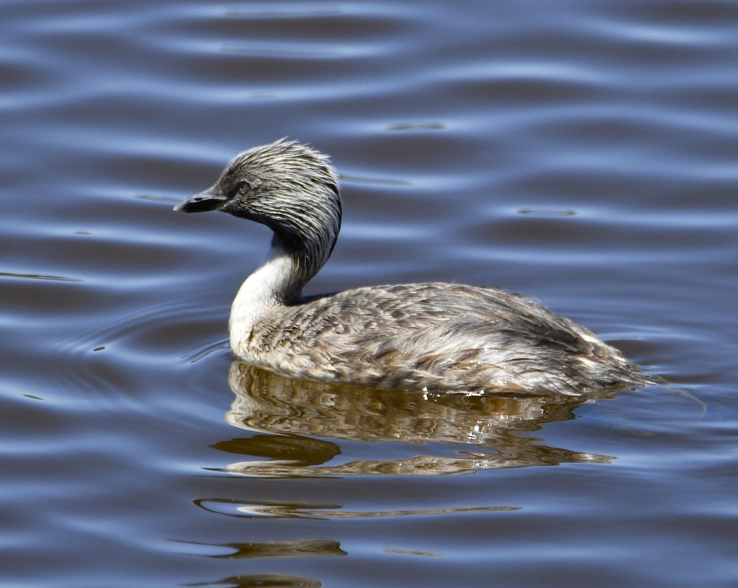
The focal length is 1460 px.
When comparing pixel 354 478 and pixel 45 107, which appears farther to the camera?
pixel 45 107

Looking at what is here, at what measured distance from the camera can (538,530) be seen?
23.9 ft

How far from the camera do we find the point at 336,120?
12.9m

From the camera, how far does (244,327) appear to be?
9.57 metres

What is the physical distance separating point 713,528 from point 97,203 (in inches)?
246

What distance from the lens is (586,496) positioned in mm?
7552

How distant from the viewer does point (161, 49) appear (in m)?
14.1

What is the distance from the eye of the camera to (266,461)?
8115 millimetres

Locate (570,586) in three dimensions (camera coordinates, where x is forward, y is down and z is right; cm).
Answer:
(686, 138, 95)

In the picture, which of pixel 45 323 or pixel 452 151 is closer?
pixel 45 323

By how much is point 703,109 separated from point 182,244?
4.88 meters

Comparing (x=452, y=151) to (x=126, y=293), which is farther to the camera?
(x=452, y=151)

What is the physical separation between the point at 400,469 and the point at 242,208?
2526 mm

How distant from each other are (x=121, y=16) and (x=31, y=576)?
337 inches

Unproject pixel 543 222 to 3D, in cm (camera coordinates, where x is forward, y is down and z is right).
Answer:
(1132, -55, 135)

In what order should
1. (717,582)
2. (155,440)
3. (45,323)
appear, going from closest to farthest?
1. (717,582)
2. (155,440)
3. (45,323)

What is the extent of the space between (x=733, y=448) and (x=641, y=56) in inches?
263

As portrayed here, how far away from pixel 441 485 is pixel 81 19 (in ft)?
27.8

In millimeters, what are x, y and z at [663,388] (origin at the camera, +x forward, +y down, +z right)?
(8748, 566, 1771)

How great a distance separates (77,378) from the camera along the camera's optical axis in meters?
9.22

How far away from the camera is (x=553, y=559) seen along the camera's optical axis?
7052mm

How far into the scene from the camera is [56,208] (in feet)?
38.2

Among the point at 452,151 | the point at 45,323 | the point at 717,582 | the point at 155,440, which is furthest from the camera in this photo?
the point at 452,151
